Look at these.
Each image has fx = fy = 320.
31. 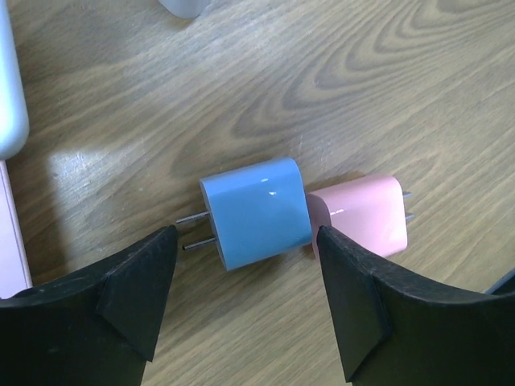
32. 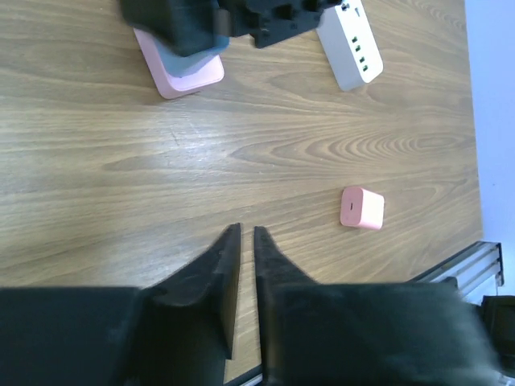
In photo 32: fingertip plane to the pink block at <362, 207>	4.5 inches
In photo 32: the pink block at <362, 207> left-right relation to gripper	Right
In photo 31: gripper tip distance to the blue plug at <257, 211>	0.8 inches
